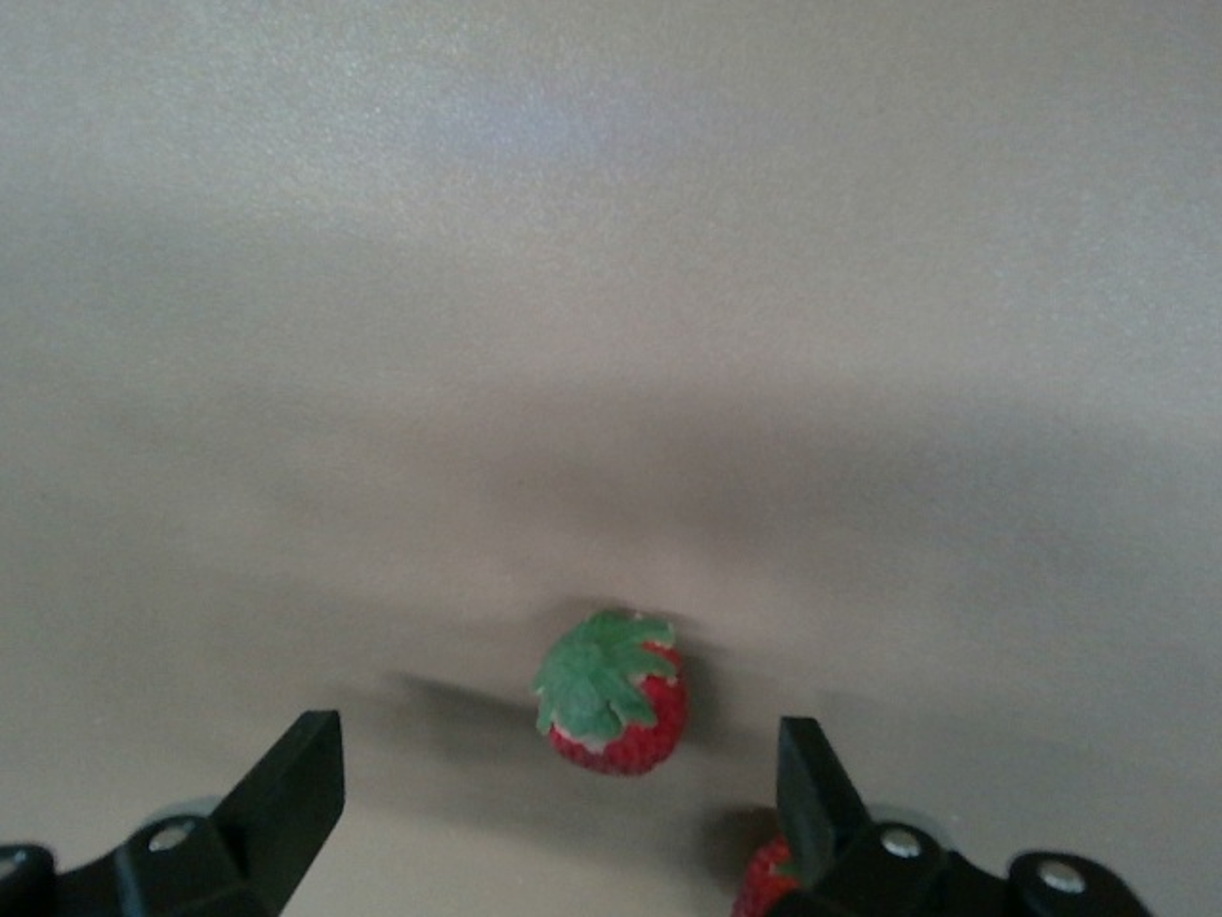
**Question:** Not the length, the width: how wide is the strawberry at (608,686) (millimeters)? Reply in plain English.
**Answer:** Approximately 30 mm.

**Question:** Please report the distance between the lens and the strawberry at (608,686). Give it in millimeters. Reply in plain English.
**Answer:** 141 mm or so.

